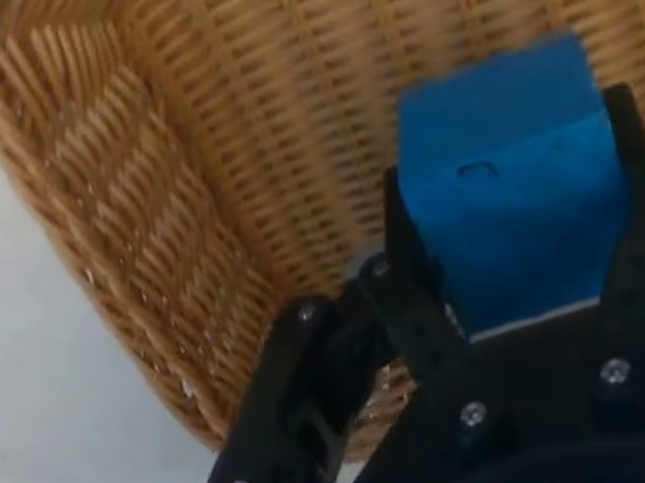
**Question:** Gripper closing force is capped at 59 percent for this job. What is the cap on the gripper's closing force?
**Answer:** The closing force is capped at 59 percent.

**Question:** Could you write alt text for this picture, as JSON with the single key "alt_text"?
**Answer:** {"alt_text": "A black gripper holding a blue block over a woven basket on a pale surface."}

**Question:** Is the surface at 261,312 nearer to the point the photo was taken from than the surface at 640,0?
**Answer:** no

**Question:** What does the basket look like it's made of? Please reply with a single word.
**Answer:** Wicker

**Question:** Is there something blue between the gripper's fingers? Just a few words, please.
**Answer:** Yes, there is.

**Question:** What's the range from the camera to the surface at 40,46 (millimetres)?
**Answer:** 286 mm

